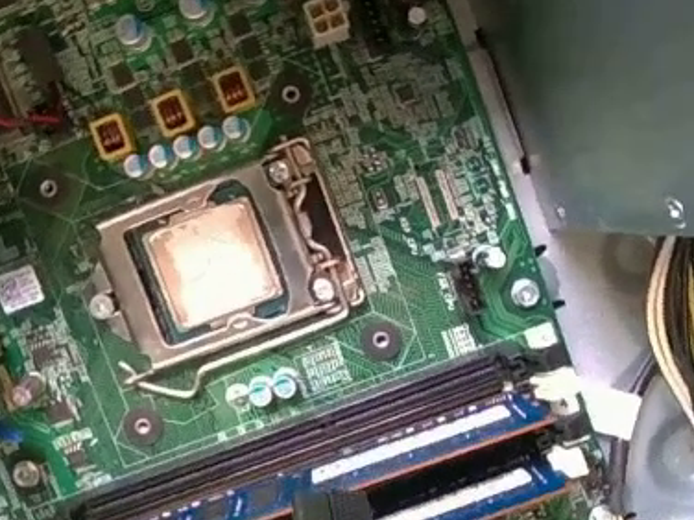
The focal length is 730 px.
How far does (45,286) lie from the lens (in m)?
0.207

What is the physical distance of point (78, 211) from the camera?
20.6 centimetres

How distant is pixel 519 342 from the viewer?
21.7 cm

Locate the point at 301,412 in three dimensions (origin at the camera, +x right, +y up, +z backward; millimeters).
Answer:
(-14, -45, -215)

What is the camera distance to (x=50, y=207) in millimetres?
206

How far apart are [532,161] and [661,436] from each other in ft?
0.313

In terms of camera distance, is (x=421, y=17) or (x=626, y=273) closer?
(x=421, y=17)

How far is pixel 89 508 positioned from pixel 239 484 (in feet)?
0.152

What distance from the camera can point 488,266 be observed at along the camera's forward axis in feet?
0.679

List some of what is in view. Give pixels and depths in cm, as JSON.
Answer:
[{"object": "bare processor socket", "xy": [216, 266], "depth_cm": 20.5}]

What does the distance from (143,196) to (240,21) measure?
57 millimetres

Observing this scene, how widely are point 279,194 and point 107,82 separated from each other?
0.194ft

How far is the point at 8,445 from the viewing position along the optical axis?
20.8 centimetres

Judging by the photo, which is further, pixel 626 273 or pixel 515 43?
pixel 626 273

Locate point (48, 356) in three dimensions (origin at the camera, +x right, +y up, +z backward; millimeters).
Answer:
(-89, -29, -208)

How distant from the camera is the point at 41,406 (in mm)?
208

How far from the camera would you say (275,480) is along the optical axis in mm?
200
